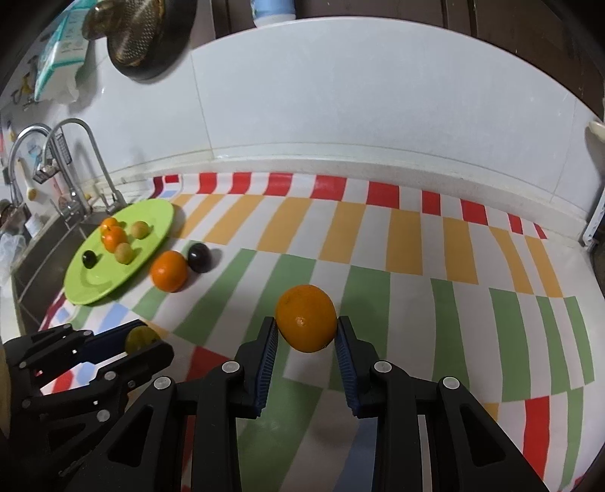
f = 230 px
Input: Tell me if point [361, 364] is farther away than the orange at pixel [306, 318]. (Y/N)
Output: N
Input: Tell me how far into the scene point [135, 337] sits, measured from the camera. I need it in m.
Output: 0.112
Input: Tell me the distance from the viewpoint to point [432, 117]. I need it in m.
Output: 0.224
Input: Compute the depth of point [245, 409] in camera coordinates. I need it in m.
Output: 0.065
